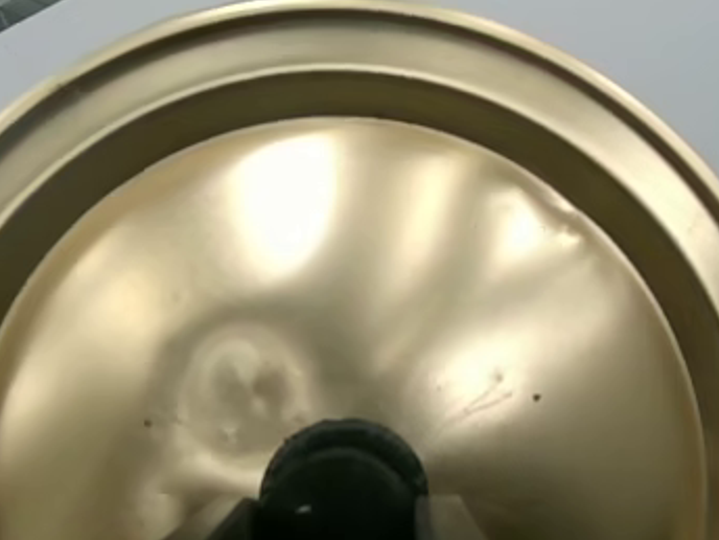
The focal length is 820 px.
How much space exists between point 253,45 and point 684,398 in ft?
0.339

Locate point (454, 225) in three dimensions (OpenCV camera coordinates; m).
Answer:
(0.018, -0.008, 0.152)

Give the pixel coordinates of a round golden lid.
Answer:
(540, 306)

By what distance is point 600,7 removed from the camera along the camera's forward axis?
41.2cm

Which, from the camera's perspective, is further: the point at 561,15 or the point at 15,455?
the point at 561,15

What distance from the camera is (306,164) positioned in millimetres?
157

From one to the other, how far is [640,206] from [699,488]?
5.4cm

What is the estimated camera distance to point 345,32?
15.4 cm

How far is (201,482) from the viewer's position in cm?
14.6

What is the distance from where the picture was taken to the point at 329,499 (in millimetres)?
119

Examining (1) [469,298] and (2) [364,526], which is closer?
(2) [364,526]

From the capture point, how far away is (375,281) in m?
0.150

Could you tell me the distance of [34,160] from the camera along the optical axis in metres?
0.154

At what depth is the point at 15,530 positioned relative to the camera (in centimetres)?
15.2

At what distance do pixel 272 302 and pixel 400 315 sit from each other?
0.077 feet

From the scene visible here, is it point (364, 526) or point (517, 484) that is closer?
point (364, 526)

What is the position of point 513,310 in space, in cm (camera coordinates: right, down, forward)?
(2.9, 0.8, 14.9)
